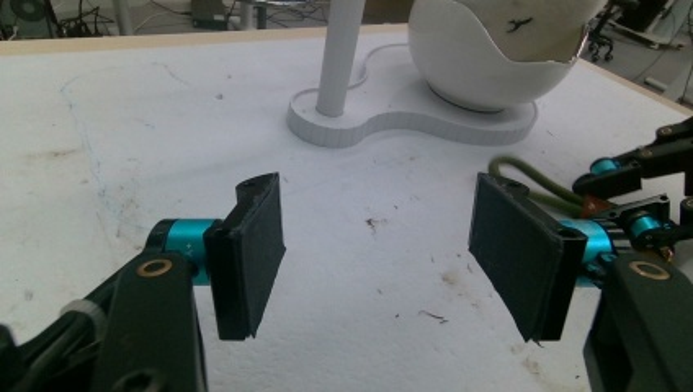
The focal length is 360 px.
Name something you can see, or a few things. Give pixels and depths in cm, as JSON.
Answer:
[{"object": "white stand", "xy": [409, 115], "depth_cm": 28.1}]

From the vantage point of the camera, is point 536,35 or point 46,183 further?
point 536,35

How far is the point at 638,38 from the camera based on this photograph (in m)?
3.272

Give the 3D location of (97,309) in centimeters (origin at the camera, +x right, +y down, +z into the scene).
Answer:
(-4.7, 2.1, 6.6)

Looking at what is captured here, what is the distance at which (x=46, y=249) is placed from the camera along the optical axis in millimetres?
154

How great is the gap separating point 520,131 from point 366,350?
0.793 feet

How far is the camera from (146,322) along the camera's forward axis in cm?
5.6

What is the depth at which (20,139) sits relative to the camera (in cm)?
19.9

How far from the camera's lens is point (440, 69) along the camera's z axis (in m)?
0.275

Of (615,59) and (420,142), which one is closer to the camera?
(420,142)

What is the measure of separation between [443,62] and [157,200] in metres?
0.218

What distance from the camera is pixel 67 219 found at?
16.7 cm

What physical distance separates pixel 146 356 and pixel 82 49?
329mm

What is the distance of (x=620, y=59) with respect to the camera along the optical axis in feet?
9.443

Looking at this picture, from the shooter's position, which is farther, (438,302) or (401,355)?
(438,302)

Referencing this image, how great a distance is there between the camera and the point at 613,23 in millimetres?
3255

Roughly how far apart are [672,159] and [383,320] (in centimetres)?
22.5

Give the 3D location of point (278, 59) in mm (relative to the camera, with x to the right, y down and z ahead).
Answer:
(-65, -131, 340)
